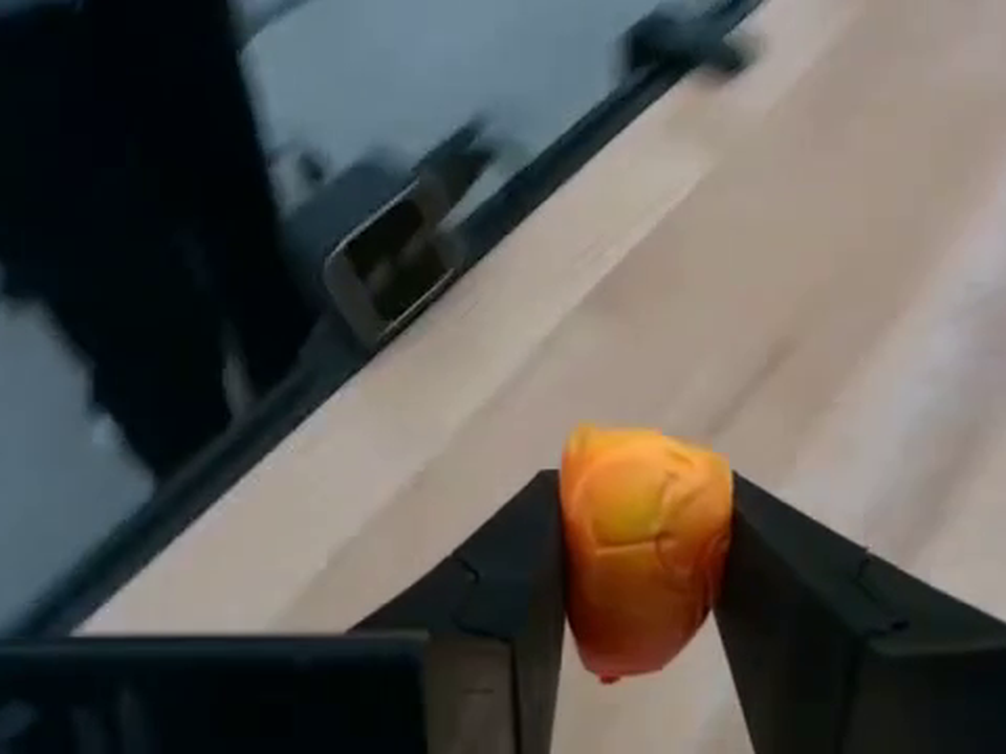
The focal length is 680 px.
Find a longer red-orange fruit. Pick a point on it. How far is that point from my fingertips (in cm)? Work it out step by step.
Where the fingertips would meet: at (630, 497), depth ≈ 10.9 cm
Longer red-orange fruit: at (648, 484), depth ≈ 8.7 cm
Forward = object depth − fingertip depth = 8.7 − 10.9 = -2.2 cm
Right of the fingertips ≈ 0.0 cm
Down from the fingertips ≈ -0.5 cm
Total distance = √(forward² + right² + down²) = √((-2.2)² + 0.0² + (-0.5)²) = 2.3 cm
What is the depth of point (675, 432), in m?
0.22
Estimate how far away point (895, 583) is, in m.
0.07
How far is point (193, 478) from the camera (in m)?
0.22
